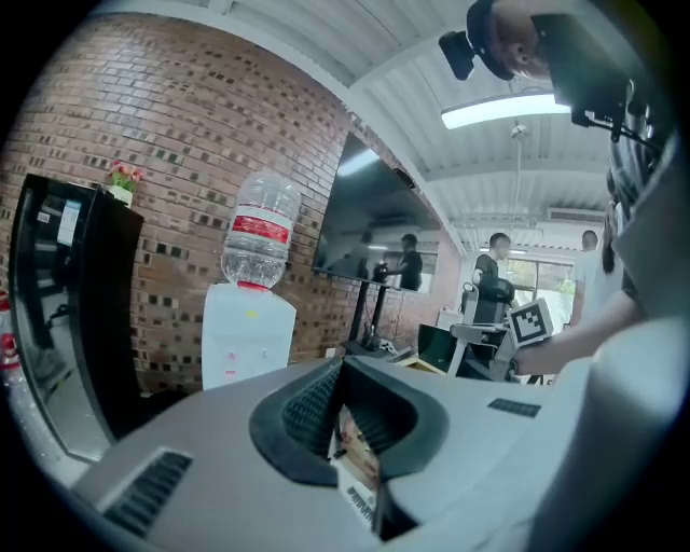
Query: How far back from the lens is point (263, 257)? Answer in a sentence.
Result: The distance between the lens and point (263, 257) is 53.8 centimetres.
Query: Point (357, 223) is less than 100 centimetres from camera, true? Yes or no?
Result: Yes.
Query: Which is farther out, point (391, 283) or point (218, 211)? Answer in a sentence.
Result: Of point (391, 283) and point (218, 211), the more distant from the viewpoint is point (391, 283).
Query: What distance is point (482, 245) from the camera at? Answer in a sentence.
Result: Seen from the camera, point (482, 245) lies at a depth of 453.1 centimetres.
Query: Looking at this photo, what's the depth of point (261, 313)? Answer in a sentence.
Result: The distance between the camera and point (261, 313) comes out to 50.3 centimetres.
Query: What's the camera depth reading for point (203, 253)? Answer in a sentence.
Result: The distance between the camera and point (203, 253) comes out to 65.5 centimetres.
